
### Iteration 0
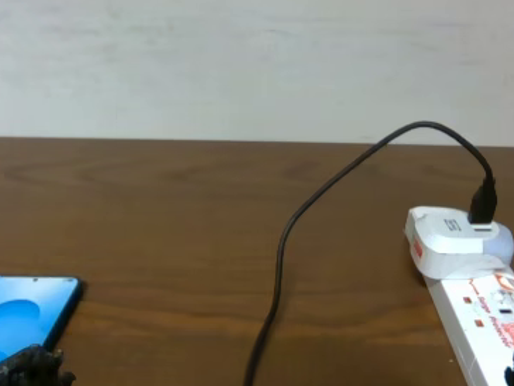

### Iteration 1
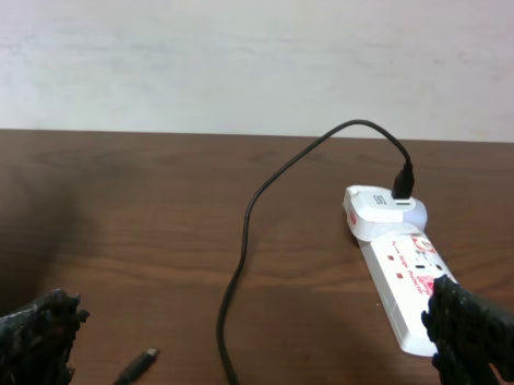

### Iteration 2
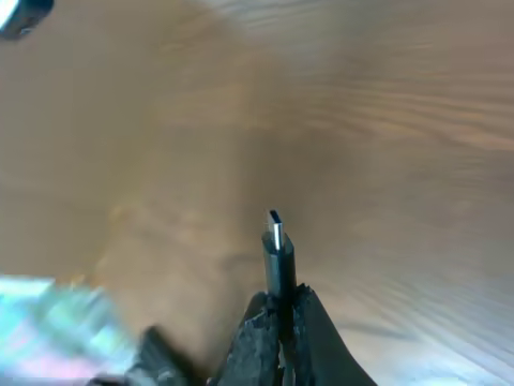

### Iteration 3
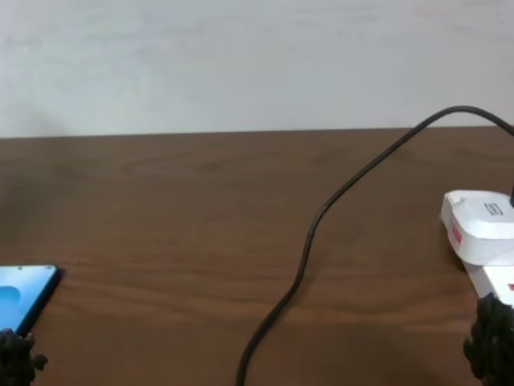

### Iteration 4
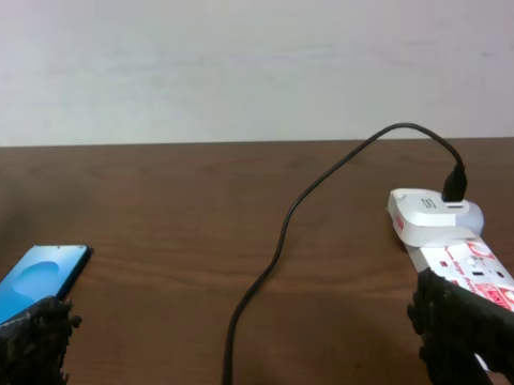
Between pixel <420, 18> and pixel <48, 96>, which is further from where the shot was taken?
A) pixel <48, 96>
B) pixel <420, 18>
A
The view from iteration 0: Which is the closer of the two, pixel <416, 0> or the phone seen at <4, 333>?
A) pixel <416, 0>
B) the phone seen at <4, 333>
B
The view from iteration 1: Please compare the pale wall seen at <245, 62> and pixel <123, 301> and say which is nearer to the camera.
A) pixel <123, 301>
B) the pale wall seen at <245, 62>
A
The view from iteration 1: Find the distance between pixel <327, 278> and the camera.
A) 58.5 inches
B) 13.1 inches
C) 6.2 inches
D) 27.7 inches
B
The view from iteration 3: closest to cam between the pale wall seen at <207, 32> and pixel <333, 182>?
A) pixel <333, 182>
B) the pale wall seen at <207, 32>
A
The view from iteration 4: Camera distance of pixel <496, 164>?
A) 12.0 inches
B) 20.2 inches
B
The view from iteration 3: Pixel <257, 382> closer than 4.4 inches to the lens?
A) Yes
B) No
B
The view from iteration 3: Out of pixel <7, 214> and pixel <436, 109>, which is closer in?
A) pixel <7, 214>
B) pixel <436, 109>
A
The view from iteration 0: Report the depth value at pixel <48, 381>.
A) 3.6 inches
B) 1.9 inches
A
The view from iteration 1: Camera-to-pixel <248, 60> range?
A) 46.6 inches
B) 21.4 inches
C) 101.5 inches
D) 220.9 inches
B
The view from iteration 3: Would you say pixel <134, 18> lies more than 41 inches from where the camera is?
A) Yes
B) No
B
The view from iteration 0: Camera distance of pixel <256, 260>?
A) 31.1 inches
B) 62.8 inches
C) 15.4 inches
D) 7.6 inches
C
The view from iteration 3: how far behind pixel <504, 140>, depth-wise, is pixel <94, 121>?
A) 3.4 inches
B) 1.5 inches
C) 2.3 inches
A
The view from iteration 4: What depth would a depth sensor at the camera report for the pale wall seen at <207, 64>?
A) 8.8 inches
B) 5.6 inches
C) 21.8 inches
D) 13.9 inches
C
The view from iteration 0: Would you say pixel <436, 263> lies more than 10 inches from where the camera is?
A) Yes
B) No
A
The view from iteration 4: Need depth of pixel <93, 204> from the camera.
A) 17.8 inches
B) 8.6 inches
A
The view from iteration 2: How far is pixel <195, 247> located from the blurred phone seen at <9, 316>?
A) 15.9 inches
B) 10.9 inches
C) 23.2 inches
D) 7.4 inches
C
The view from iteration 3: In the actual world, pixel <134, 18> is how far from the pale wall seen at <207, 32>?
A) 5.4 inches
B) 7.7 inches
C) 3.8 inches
C
